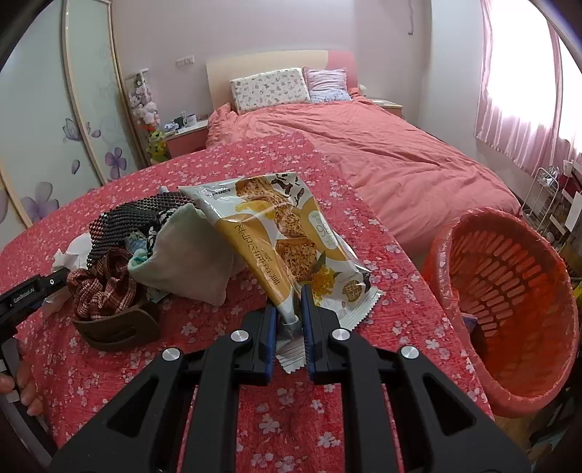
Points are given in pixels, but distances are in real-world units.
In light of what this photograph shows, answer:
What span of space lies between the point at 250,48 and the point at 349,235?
2.154 meters

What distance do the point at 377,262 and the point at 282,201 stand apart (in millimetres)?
95

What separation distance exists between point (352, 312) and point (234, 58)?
214.8 centimetres

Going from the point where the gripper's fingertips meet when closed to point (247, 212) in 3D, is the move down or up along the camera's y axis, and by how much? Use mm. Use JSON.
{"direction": "up", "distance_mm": 48}

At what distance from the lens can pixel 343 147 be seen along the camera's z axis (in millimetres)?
956

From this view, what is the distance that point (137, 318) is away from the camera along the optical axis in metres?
0.118

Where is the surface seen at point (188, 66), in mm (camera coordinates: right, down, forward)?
(-934, -1513, 1410)

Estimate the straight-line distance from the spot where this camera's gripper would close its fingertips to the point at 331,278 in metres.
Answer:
0.025

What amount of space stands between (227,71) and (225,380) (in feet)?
7.042

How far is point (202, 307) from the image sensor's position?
15.0 cm

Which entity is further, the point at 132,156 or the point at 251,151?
the point at 132,156

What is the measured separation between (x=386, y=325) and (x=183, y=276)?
0.455 feet

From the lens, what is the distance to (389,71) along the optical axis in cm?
186.6

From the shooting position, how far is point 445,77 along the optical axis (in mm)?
1624

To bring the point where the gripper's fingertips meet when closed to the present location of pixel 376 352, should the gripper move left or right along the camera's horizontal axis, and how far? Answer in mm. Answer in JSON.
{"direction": "right", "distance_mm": 27}

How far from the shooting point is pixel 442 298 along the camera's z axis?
14.9 cm

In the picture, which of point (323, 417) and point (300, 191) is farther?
point (300, 191)

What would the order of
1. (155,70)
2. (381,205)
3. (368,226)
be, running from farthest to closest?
(155,70), (381,205), (368,226)

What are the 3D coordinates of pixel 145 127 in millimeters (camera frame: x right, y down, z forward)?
(-1321, -968, 1512)

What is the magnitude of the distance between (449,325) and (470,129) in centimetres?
265.3

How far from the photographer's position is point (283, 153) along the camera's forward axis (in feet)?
1.094

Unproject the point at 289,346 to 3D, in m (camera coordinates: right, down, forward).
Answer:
(-0.002, 0.055, 0.101)

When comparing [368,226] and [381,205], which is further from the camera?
[381,205]

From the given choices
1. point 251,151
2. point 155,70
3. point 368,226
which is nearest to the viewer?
point 368,226

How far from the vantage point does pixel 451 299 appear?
14.4 centimetres

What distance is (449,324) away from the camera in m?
0.124

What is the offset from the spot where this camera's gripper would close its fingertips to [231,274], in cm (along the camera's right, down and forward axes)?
(-4.6, -0.8, 2.9)
